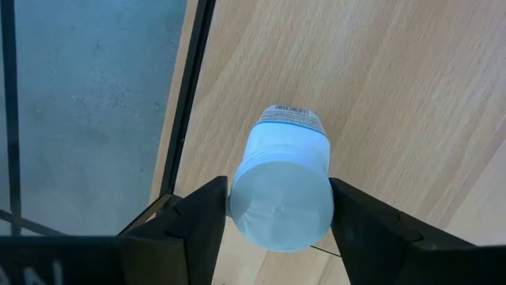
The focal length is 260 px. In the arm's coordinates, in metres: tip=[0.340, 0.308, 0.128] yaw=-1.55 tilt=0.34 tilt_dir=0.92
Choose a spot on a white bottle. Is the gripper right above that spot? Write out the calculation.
White bottle: at (281, 200)
Where the gripper would land: (278, 189)
Offset right in the picture: about 0.005 m
Offset up in the picture: about 0.004 m
Picture right, in the arm's axes = (cos(yaw), sin(yaw)) = (cos(-1.55), sin(-1.55)) = (0.021, -1.000)
Picture up, in the arm's axes = (-sin(yaw), cos(yaw)) = (1.000, 0.021)
Move = offset right * picture right + offset up * picture up = 0.005 * (0.021, -1.000) + 0.004 * (1.000, 0.021) = (0.004, -0.005) m
New position = tip + move = (0.340, 0.308) + (0.004, -0.005) = (0.344, 0.303) m
Length of the move = sqrt(0.004^2 + (-0.005)^2) = 0.006 m
Lined up (within 0.02 m)? 0.006 < 0.02, so yes
